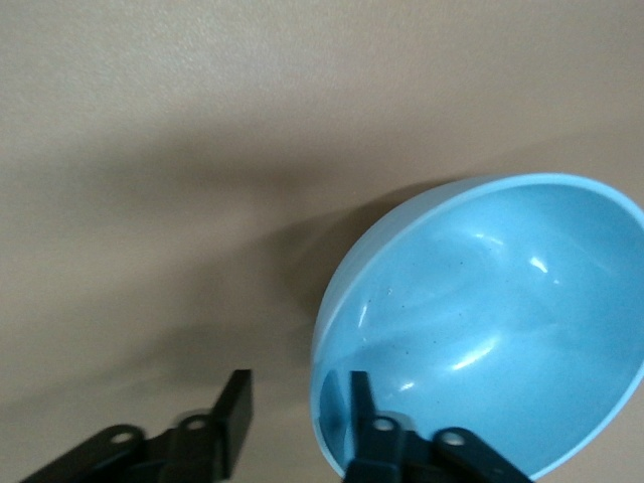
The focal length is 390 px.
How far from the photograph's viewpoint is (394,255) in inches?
5.95

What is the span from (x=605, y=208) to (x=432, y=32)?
0.083 metres

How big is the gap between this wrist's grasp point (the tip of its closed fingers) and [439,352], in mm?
63

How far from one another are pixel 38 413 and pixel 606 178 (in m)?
0.267

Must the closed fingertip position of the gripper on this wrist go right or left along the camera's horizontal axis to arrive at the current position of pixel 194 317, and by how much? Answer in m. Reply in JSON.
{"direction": "left", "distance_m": 0.043}

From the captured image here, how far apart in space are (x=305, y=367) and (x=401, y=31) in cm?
14.3

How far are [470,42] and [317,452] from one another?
0.199 metres

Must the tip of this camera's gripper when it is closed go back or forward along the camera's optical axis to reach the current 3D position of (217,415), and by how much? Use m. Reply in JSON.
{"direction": "back", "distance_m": 0.039}

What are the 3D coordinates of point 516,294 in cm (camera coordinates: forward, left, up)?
(16.3, -8.1, -2.0)

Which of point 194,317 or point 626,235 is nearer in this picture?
point 626,235

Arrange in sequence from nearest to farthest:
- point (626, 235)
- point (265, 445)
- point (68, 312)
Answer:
1. point (626, 235)
2. point (68, 312)
3. point (265, 445)

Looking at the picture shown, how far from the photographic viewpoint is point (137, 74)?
125 mm

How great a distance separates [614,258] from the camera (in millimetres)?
134

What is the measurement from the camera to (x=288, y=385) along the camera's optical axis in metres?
0.181

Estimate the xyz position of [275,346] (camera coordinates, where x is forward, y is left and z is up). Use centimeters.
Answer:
(17.2, 2.2, -4.4)

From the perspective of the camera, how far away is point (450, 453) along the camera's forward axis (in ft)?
0.335

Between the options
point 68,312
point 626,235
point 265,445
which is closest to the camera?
point 626,235

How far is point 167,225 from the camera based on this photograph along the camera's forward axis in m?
0.144

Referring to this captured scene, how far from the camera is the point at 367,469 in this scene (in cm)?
8.9

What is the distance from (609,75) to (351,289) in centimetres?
14.6

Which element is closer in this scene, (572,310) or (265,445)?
(572,310)

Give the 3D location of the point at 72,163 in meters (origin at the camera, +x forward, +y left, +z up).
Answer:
(0.130, 0.085, 0.028)

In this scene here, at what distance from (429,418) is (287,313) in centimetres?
8.0

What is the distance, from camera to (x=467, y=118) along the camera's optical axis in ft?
0.502

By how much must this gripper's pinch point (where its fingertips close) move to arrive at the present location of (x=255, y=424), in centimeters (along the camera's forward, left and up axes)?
(2.1, 2.3, -2.3)

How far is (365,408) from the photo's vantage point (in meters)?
0.129

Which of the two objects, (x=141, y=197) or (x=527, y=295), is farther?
(x=527, y=295)
